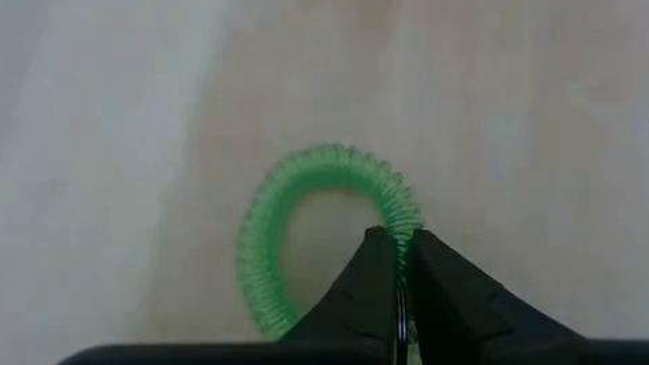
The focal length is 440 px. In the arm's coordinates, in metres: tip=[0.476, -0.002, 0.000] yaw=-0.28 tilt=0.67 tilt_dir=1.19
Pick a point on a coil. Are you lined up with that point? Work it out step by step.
Coil: at (397, 222)
Going straight down, the gripper lands at: (396, 246)
Gap right in the picture ≈ 0.000 m
Gap up in the picture ≈ 0.006 m
Picture right, in the arm's axes = (cos(yaw), sin(yaw)) = (cos(-0.28), sin(-0.28)) = (0.961, -0.276)
Picture up, in the arm's axes = (-sin(yaw), cos(yaw)) = (0.276, 0.961)
Move = gap right × picture right + gap up × picture up = 0.000 × (0.961, -0.276) + 0.006 × (0.276, 0.961) = (0.002, 0.006) m
Target = tip + move = (0.476, -0.002) + (0.002, 0.006) = (0.478, 0.004) m
Length of the move = √(0.002² + 0.006²) = 0.006 m
Lined up (within 0.02 m)? 0.006 < 0.02, so yes
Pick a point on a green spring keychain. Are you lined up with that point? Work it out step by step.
Green spring keychain: at (274, 219)
Going straight down, the gripper lands at: (396, 246)
Gap right in the picture ≈ -0.031 m
Gap up in the picture ≈ 0.007 m
Picture right, in the arm's axes = (cos(yaw), sin(yaw)) = (cos(-0.28), sin(-0.28)) = (0.961, -0.276)
Picture up, in the arm's axes = (-sin(yaw), cos(yaw)) = (0.276, 0.961)
Move = gap right × picture right + gap up × picture up = -0.031 × (0.961, -0.276) + 0.007 × (0.276, 0.961) = (-0.028, 0.015) m
Target = tip + move = (0.476, -0.002) + (-0.028, 0.015) = (0.448, 0.013) m
Length of the move = √((-0.028)² + 0.015²) = 0.032 m
Lined up (within 0.02 m)? 0.032 ≥ 0.02, so no
